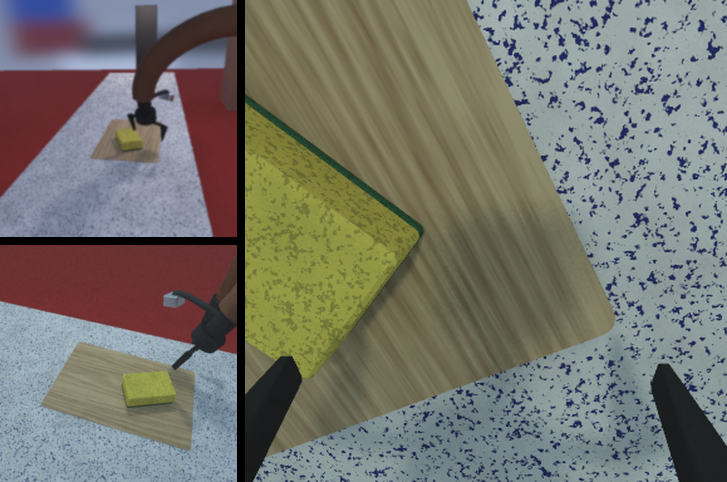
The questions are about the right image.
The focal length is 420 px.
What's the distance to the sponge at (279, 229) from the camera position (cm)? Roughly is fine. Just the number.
16
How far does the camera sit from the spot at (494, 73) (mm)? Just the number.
162
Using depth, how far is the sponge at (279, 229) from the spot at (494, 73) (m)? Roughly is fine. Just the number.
0.10
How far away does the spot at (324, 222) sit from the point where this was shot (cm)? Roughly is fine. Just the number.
15
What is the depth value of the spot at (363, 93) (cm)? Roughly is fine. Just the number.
17
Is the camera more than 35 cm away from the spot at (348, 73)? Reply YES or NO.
NO
